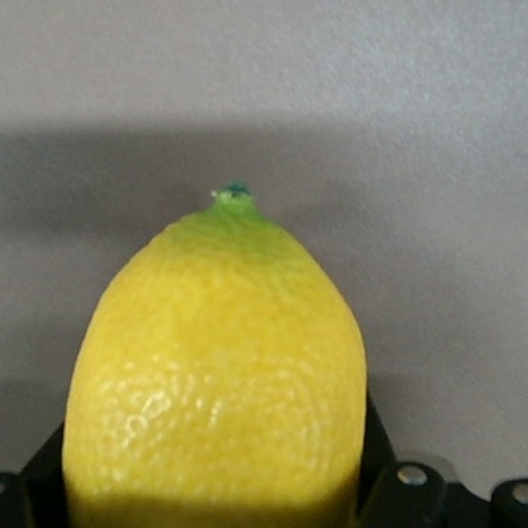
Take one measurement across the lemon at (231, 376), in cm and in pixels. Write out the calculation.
Actual size ≈ 5.5 cm
Opposite edges: (73, 376), (365, 376)
Size in the image = 365 - 73 = 292 px
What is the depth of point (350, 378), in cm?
11.3
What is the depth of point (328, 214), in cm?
16.1
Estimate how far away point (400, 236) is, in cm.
16.2
